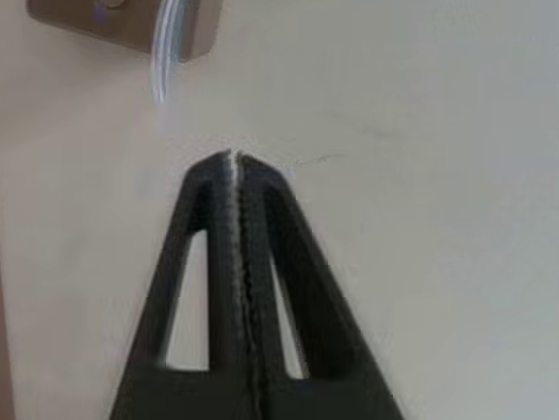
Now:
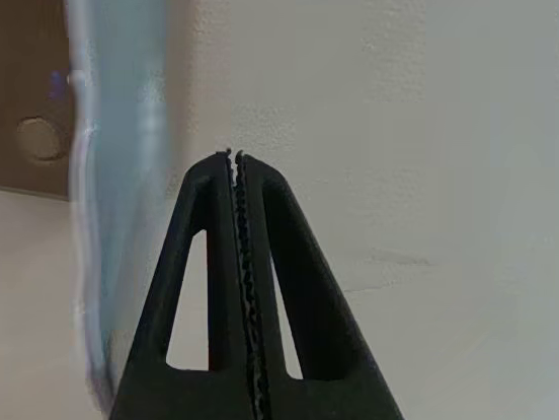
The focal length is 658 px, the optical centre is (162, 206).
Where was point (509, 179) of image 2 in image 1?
[452, 74]
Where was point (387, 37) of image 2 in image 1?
out of view
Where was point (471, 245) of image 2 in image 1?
[418, 126]
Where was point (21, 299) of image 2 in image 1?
[64, 133]
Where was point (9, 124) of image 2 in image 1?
out of view
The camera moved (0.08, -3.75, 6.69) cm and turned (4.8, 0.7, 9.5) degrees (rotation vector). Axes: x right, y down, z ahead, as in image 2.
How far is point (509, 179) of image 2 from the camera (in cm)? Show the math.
Same point in image 1: (452, 74)
Lens distortion: small
Without the rotation = (452, 74) rotated by (-4.8, -0.7, -9.5) degrees = (417, 87)
Parallax in x = 417 - 509 = -92 px
Pixels from centre = 417 - 162 = 255 px
Depth = (focal length * move right - pixels from centre * move ahead) / parallax = (658 * 0.08 - 255 * 6.69) / (-92) = (52.64 - 1705.95) / (-92) = -1653.31 / (-92) = 18.0 cm
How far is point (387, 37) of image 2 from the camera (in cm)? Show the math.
Same point in image 1: out of view, so can't triangulate
Depth by eye ≈ 16.6 cm
